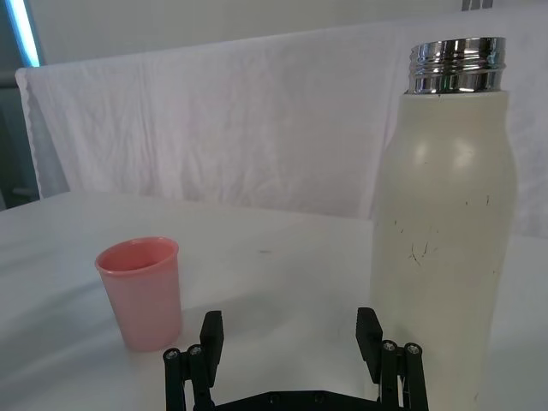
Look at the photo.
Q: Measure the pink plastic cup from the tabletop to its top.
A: approx. 83 mm
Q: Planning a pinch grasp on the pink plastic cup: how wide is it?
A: approx. 57 mm
